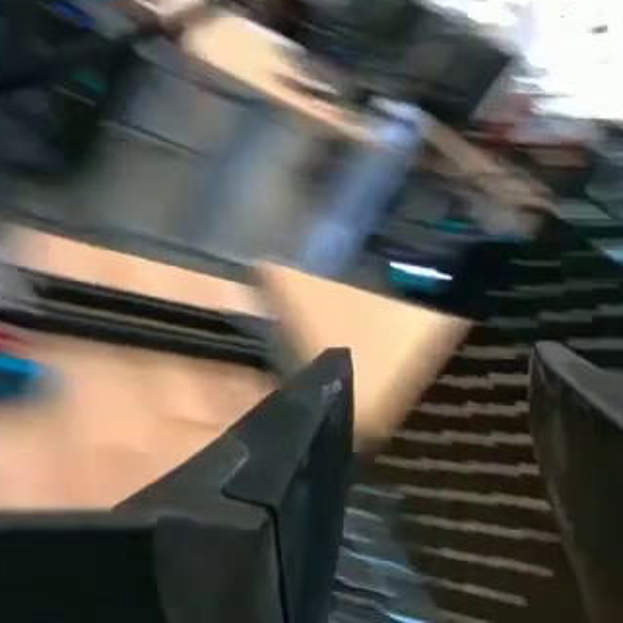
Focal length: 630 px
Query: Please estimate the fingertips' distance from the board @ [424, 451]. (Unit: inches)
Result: 13.0
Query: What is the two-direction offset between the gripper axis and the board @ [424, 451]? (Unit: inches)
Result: right by 0.9, then down by 8.1
